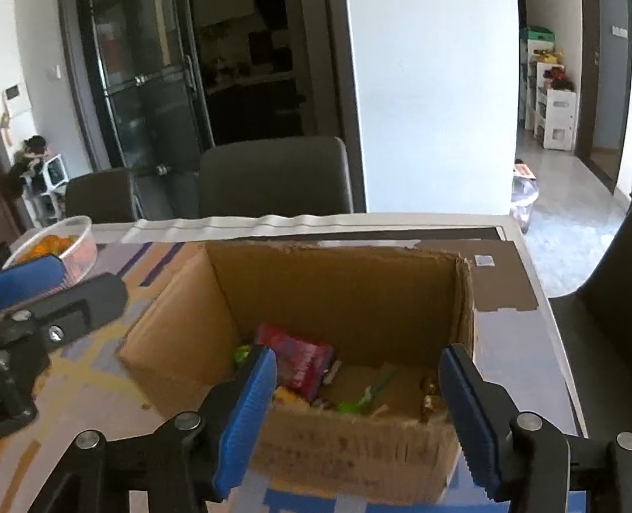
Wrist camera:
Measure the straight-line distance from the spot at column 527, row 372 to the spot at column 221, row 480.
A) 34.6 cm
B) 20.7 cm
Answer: A) 34.6 cm
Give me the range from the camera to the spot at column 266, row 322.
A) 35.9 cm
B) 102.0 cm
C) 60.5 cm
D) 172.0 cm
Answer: A) 35.9 cm
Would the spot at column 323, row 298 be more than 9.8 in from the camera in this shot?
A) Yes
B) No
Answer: A) Yes
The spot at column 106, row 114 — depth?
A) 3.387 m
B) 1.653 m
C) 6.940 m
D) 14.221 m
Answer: B) 1.653 m
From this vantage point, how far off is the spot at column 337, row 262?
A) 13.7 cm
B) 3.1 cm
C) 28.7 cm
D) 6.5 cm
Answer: C) 28.7 cm
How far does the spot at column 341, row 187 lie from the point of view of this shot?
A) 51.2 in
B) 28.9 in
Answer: B) 28.9 in
